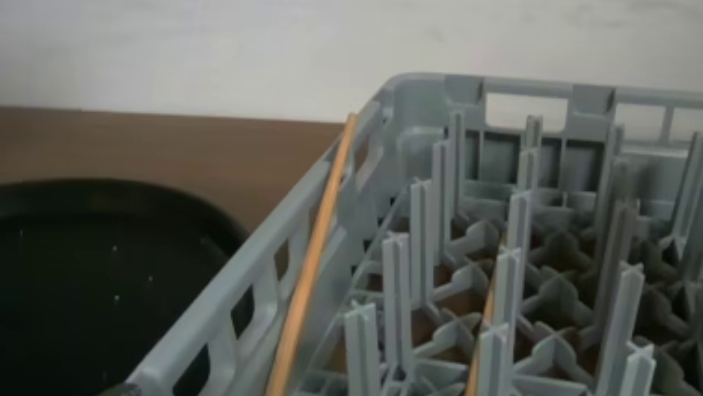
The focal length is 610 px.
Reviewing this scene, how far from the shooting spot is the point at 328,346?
33.6 cm

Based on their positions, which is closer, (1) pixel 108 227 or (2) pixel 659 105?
(2) pixel 659 105

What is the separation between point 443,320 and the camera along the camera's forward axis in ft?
1.11

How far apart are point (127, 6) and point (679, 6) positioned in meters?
0.54

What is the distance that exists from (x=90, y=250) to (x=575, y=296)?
0.34m

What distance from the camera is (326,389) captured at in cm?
30.7

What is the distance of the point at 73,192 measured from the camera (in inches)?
19.81

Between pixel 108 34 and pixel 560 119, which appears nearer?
pixel 560 119

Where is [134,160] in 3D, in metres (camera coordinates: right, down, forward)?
(-0.199, -0.035, 0.597)

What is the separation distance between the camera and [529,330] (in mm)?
325

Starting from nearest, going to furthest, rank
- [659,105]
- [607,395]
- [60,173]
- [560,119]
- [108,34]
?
1. [607,395]
2. [659,105]
3. [560,119]
4. [60,173]
5. [108,34]

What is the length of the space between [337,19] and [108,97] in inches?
10.95

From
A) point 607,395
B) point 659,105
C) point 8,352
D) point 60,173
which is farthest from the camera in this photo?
point 60,173

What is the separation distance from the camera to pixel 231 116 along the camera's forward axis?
67.9 centimetres

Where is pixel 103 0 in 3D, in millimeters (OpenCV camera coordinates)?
(-247, -200, 646)

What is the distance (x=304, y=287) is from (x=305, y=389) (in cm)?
5.7

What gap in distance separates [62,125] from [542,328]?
0.57 m

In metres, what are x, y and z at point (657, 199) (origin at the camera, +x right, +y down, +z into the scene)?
(0.229, 0.001, 0.424)

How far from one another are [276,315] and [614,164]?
27.9 cm

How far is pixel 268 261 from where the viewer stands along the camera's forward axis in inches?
10.84

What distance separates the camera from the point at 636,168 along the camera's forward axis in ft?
1.39

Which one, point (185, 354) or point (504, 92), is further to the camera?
point (504, 92)

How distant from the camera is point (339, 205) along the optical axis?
355 mm
